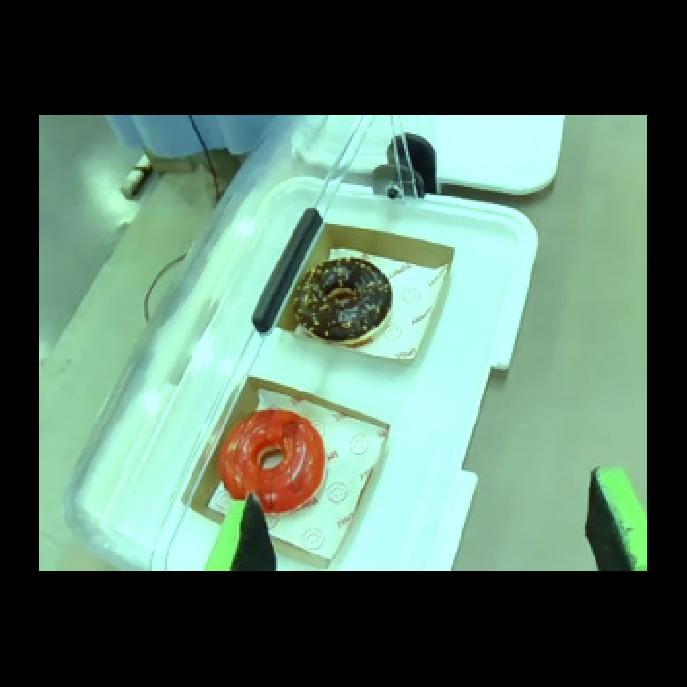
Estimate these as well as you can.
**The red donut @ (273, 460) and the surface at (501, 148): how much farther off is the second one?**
That's about 154 mm.

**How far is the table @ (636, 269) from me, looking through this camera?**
Roughly 548 mm from the viewpoint.

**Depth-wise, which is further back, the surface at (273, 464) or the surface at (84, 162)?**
The surface at (84, 162) is the farther one.

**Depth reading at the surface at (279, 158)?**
Close to 501 mm.

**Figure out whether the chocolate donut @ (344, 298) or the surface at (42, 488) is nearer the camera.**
It's the chocolate donut @ (344, 298).

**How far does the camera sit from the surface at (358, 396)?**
The surface at (358, 396) sits about 526 mm away.

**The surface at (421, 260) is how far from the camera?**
Estimated at 583 mm.

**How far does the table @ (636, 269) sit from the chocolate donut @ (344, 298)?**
Roughly 299 mm in a straight line.

